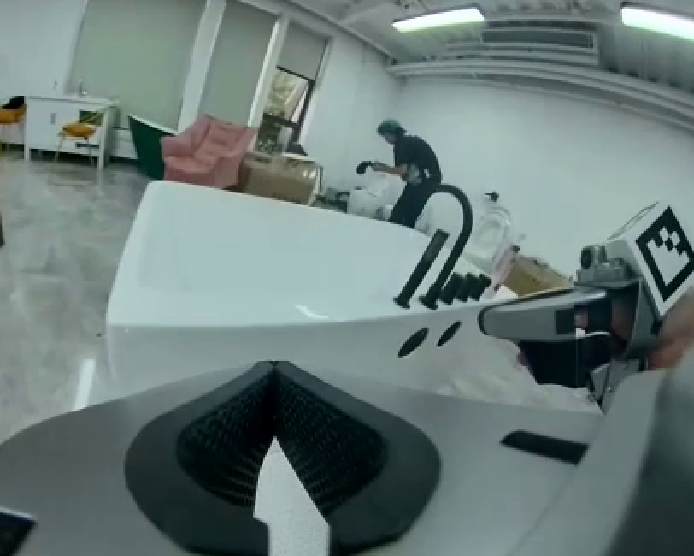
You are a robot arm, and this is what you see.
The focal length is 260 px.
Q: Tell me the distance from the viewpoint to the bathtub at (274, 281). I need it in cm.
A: About 110.7 centimeters
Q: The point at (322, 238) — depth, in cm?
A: About 114.9 centimeters
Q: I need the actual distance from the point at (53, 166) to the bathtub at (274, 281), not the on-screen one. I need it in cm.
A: About 295.9 centimeters
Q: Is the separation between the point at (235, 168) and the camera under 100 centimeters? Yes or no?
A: No
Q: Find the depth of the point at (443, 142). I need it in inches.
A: About 139.2 inches
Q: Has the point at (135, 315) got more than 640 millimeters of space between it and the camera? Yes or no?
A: No
